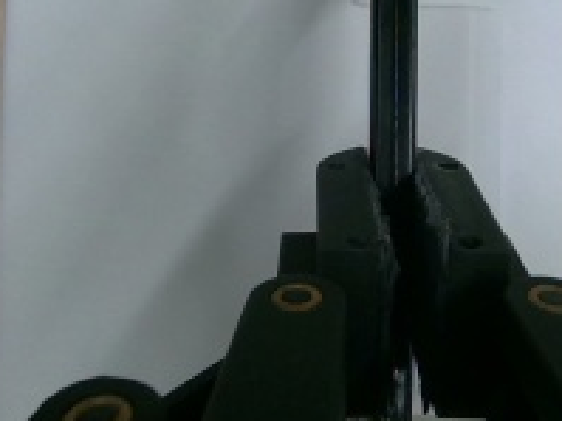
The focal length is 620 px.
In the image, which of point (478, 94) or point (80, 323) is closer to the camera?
point (478, 94)

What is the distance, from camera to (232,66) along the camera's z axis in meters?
0.177

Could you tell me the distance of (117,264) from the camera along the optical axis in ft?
0.611

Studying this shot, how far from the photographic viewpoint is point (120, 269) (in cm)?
18.6

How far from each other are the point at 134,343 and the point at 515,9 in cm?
14.7

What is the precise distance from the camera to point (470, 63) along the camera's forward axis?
168 millimetres

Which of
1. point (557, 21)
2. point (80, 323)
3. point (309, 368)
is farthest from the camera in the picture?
point (80, 323)

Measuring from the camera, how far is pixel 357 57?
0.563 ft

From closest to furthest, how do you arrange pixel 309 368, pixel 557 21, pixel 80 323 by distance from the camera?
pixel 309 368, pixel 557 21, pixel 80 323

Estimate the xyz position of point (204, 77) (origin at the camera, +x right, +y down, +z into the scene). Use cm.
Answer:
(-2.2, -3.9, 17.8)

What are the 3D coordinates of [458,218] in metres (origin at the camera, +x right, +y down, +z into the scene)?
(0.025, 0.001, 0.085)

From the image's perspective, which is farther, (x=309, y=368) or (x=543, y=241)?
(x=543, y=241)

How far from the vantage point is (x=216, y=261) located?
182 millimetres

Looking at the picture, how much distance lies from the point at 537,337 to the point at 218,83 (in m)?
0.131

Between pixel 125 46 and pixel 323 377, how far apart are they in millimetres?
144

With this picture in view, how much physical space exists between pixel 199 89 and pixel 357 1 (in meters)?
0.052

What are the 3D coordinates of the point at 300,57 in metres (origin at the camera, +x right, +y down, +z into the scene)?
(0.006, -0.044, 0.174)

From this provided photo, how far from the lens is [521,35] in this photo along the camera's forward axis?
0.166m

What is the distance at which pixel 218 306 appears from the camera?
0.183 meters

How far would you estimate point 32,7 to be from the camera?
18.4 cm

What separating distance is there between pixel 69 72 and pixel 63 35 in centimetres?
1.1

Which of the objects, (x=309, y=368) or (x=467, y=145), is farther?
(x=467, y=145)

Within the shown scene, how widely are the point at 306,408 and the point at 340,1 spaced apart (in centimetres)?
13.8
